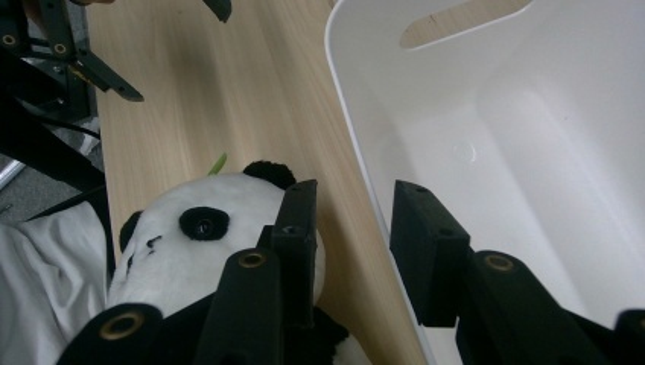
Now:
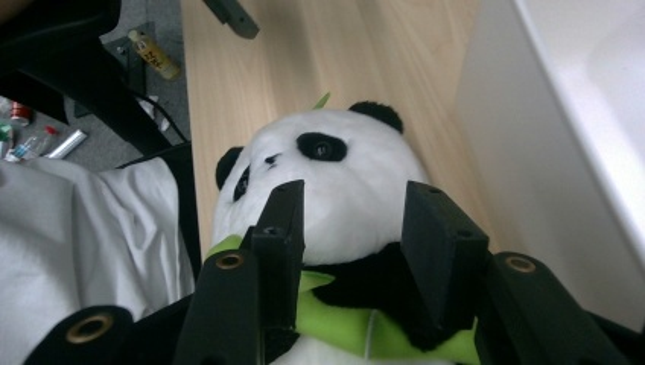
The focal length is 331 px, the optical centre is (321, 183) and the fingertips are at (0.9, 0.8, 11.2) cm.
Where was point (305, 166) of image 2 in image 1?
[182, 250]
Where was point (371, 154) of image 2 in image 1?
[252, 227]
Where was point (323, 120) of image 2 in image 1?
[209, 193]
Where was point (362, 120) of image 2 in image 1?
[250, 188]
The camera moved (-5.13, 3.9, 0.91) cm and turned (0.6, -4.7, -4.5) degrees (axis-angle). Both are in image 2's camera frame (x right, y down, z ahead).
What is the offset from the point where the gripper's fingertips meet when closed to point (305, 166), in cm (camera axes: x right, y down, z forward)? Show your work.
In image 1: (182, 250)
Lens distortion: small
With the camera's turn undone = (182, 250) rotated by (-0.6, 4.7, 4.5) degrees = (208, 242)
Shift in x = 208 − 305 = -97 px
Pixels from centre = 208 − 321 = -113 px
Depth = (focal length × move right − pixels from centre × move ahead) ÷ shift = (331 × (-5.13) − (-113) × 0.91) ÷ (-97) = (-1698.03 − (-102.83)) ÷ (-97) = -1595.2 ÷ (-97) = 16.4 cm
Right of the camera = (x − centre x) × depth ÷ focal length = (305 − 321) × 16.4 ÷ 331 = -0.8 cm
Down from the camera = (y − centre y) × depth ÷ focal length = (166 − 183) × 16.4 ÷ 331 = -0.8 cm
From the fingertips = (right, down, depth) − fingertips = (-0.8, -0.8, 16.4) − (0.9, 0.8, 11.2) = (-1.7, -1.6, 5.2) cm
Would the fingertips close on that exact spot? no
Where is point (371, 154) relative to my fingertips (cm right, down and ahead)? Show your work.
In image 1: (252, 227)
Lens distortion: small
With the camera's turn undone = (252, 227) rotated by (-0.6, 4.7, 4.5) degrees = (277, 225)
Shift in x = 277 − 371 = -94 px
Pixels from centre = 277 − 321 = -44 px
Depth = (focal length × move right − pixels from centre × move ahead) ÷ shift = (331 × (-5.13) − (-44) × 0.91) ÷ (-94) = (-1698.03 − (-40.04)) ÷ (-94) = -1657.99 ÷ (-94) = 17.6 cm
Right of the camera = (x − centre x) × depth ÷ focal length = (371 − 321) × 17.6 ÷ 331 = 2.7 cm
Down from the camera = (y − centre y) × depth ÷ focal length = (154 − 183) × 17.6 ÷ 331 = -1.5 cm
From the fingertips = (right, down, depth) − fingertips = (2.7, -1.5, 17.6) − (0.9, 0.8, 11.2) = (1.8, -2.3, 6.4) cm
Would the fingertips close on that exact spot? no
